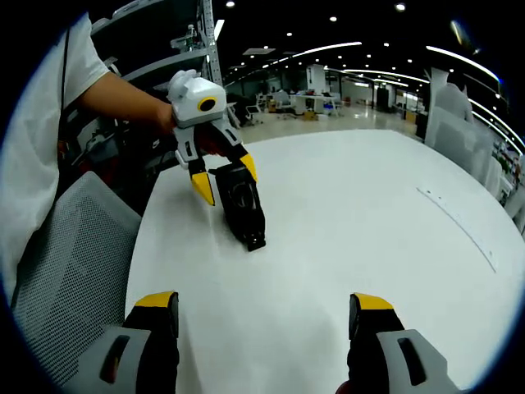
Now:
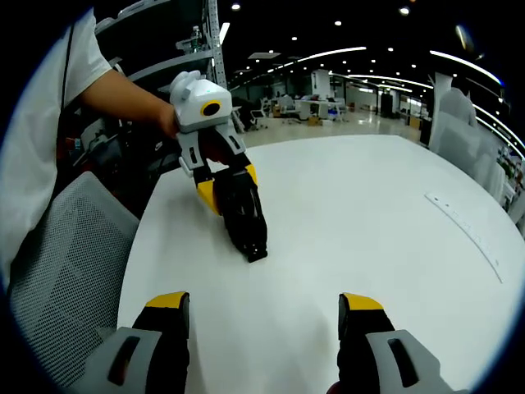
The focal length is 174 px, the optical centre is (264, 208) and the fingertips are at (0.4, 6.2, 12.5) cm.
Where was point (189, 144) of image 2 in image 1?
[185, 139]
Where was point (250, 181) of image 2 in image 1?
[249, 177]
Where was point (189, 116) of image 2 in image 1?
[187, 112]
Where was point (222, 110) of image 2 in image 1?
[218, 106]
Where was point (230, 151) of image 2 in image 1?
[227, 143]
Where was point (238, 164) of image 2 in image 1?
[237, 160]
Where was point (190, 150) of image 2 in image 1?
[186, 144]
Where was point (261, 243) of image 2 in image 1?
[259, 233]
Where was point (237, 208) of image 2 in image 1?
[237, 201]
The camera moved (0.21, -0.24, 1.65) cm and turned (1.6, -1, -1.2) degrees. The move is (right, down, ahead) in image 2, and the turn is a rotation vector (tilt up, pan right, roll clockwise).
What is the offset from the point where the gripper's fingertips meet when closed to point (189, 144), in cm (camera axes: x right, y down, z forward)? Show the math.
In image 1: (185, 139)
Lens distortion: too large to triangulate
Estimated depth ~ 23.3 cm
Right of the camera ~ -11.4 cm
Down from the camera ~ -9.6 cm
From the fingertips = (right, down, depth) - fingertips = (-11.4, -9.6, 23.3) - (0.4, 6.2, 12.5) = (-11.8, -15.8, 10.8) cm
Between the fingers? no
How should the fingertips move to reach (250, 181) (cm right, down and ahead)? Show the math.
In image 1: (249, 177)
Lens distortion: small
Corrected for the turn = (249, 177) rotated by (-1.6, 1, 1.2) degrees = (253, 182)
Disparity in x = 253 - 250 = 3 px, too small to triangulate
Estimated depth ~ 21.1 cm
Right of the camera = (x - centre x) * depth / focal length = (250 - 264) * 21.1 / 174 = -1.7 cm
Down from the camera = (y - centre y) * depth / focal length = (181 - 208) * 21.1 / 174 = -3.3 cm
From the fingertips = (right, down, depth) - fingertips = (-1.7, -3.3, 21.1) - (0.4, 6.2, 12.5) = (-2.1, -9.5, 8.6) cm
Between the fingers? no
